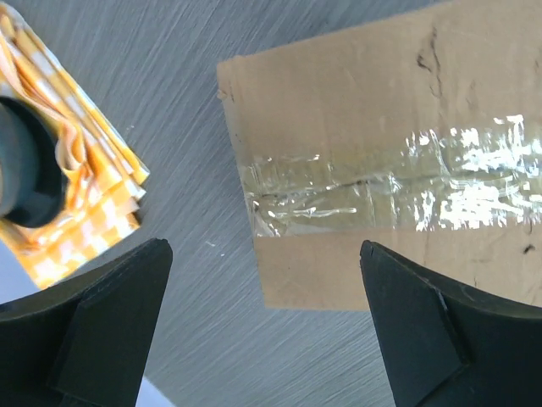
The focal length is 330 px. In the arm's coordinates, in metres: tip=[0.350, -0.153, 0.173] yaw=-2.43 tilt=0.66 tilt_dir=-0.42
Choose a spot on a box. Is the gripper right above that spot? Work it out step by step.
Box: pixel (398, 109)
Spot straight below the gripper: (295, 210)
Error right in the picture ≈ 0.054 m
Error up in the picture ≈ 0.059 m
Picture right, in the arm's axes = (cos(yaw), sin(yaw)) = (cos(-2.43), sin(-2.43)) = (-0.757, -0.653)
Picture up, in the arm's axes = (-sin(yaw), cos(yaw)) = (0.653, -0.757)
Move = error right × picture right + error up × picture up = 0.054 × (-0.757, -0.653) + 0.059 × (0.653, -0.757) = (-0.002, -0.080) m
Goal = tip + move = (0.350, -0.153) + (-0.002, -0.080) = (0.348, -0.233) m
Length of the move = √((-0.002)² + (-0.080)²) = 0.080 m
Lined up (within 0.02 m)? 0.080 ≥ 0.02, so no
